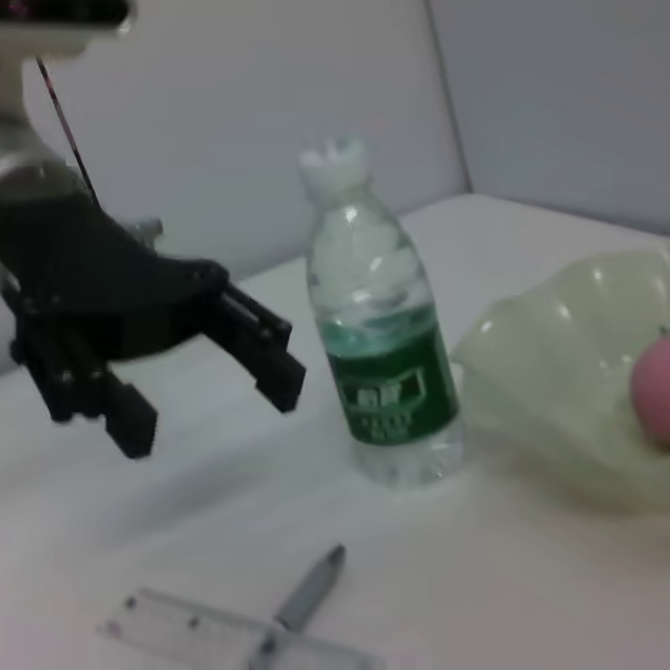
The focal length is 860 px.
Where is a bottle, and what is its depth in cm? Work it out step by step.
Pixel: (385, 361)
Edge pixels: (330, 143), (421, 484)
Apparent size = sqrt((421 - 330)^2 + (484 - 143)^2) = 353 px
Real size ≈ 17.8 cm
Depth = focal length * real size / apparent size = 860 * 17.8 / 353 = 43.4 cm
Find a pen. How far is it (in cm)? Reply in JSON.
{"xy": [299, 600], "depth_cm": 38.2}
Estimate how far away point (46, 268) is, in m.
0.36
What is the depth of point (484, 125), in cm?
81.3
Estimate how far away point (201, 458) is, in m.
0.54
